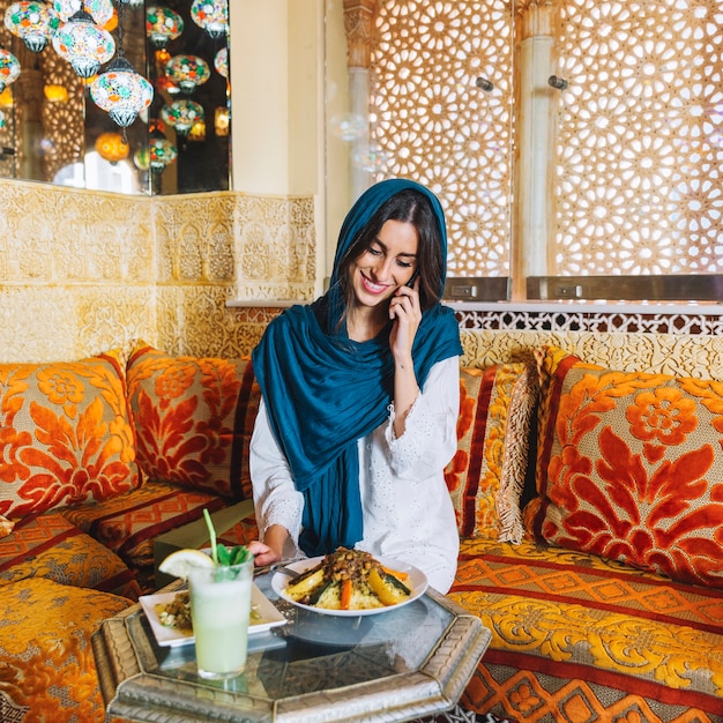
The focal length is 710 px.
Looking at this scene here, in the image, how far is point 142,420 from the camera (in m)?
2.53

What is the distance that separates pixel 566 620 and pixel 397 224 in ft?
3.12

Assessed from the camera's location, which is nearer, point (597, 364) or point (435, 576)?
point (435, 576)

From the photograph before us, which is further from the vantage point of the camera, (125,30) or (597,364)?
(125,30)

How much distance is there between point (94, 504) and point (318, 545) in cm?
103

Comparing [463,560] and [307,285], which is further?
[307,285]

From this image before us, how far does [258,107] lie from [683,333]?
5.99 feet

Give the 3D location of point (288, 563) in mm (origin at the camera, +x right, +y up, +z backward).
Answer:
(-136, -374, -1325)

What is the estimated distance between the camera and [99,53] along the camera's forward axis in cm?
209

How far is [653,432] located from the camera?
1.84 metres

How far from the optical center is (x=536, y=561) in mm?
1899

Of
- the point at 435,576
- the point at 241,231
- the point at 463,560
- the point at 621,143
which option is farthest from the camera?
the point at 241,231

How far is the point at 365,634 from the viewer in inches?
41.6

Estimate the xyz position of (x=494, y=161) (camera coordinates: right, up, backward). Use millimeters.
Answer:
(497, 746, -2662)

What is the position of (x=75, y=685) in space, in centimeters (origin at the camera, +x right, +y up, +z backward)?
(-59, -67, -147)

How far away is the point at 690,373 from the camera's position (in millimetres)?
2109

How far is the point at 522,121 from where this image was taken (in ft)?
8.61

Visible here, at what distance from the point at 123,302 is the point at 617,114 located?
2003 millimetres

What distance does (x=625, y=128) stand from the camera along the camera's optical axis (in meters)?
2.43

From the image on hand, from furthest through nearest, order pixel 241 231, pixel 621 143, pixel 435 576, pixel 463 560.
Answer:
1. pixel 241 231
2. pixel 621 143
3. pixel 463 560
4. pixel 435 576

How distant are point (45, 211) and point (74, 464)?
0.95m

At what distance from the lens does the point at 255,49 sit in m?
2.85

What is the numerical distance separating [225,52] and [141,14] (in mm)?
434
